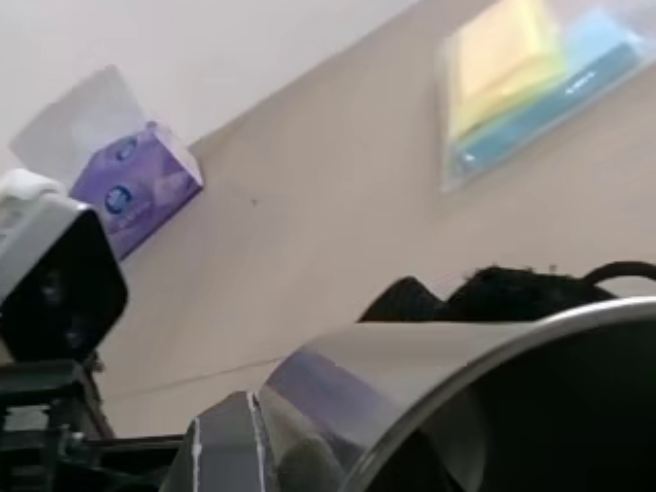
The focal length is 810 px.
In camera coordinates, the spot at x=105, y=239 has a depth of 202 mm.
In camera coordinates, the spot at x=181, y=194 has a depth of 683 mm.
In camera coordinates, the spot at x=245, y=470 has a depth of 70 mm.
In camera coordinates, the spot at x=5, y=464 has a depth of 146 mm.
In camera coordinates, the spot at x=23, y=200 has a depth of 193 mm.
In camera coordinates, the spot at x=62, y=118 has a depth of 680 mm.
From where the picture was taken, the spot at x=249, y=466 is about 71 mm away.
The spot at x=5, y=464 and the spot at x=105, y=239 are 71 mm apart.
